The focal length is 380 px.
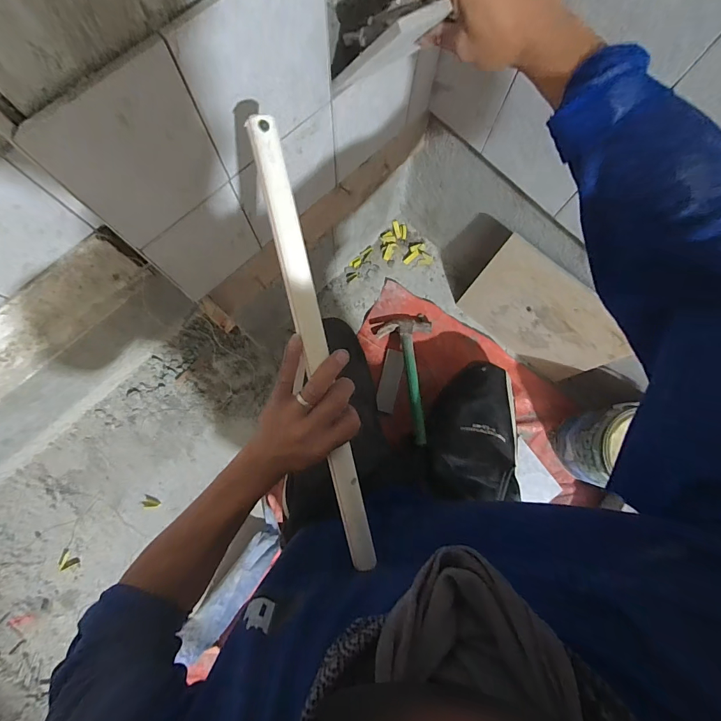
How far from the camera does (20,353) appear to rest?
62.7cm

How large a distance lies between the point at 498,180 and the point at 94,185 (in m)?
0.570

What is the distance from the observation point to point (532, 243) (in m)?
0.677

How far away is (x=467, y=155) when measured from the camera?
0.642 metres

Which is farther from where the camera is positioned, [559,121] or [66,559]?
[66,559]

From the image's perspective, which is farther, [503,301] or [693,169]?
[503,301]

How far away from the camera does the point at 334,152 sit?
51.0cm

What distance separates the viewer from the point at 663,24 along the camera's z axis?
33.4 centimetres

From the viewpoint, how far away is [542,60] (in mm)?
300

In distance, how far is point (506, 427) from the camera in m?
0.701

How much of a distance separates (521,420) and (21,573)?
117.3cm

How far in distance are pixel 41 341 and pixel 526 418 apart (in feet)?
3.163

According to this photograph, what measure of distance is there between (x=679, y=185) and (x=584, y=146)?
7.6 cm

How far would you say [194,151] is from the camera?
34.8 cm

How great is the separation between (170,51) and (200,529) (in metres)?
0.404

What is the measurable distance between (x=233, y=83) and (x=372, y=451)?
0.550m

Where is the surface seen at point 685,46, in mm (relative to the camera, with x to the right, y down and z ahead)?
(285, -275, 333)

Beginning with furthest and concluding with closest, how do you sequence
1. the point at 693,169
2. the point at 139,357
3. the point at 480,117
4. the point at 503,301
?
the point at 139,357
the point at 503,301
the point at 480,117
the point at 693,169

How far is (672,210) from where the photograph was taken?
0.270m

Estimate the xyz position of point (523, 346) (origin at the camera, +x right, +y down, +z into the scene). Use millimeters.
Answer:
(371, -31, 866)

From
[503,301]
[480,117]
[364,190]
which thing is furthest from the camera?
[503,301]

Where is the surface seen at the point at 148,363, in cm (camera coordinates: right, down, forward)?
(-51.5, 0.7, 92.6)
